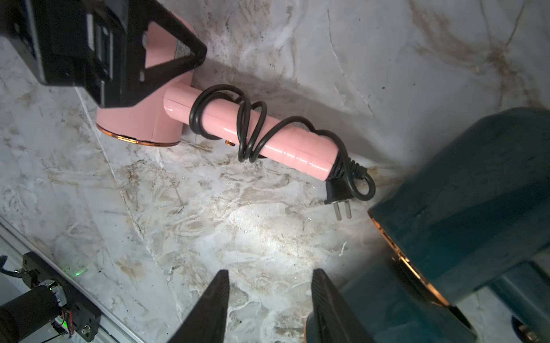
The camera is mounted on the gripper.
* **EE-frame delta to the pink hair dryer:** left: 4 centimeters, then up: 5 centimeters, then forward: 10 centimeters
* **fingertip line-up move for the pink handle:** right: 2 centimeters, then up: 3 centimeters
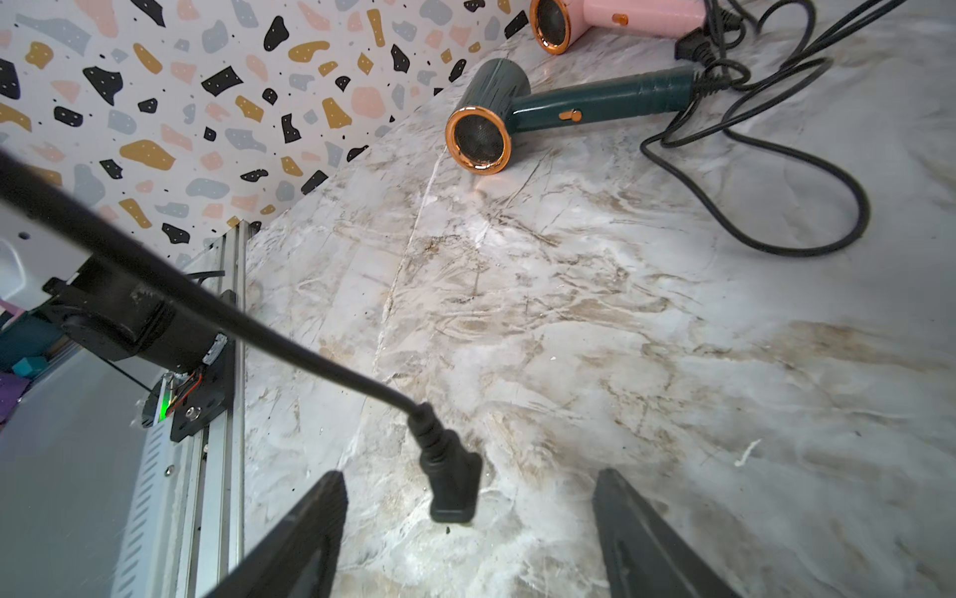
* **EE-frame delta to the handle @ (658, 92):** right: 16 centimeters, then up: 11 centimeters, then forward: 28 centimeters
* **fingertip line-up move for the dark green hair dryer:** right: 3 centimeters, then up: 9 centimeters
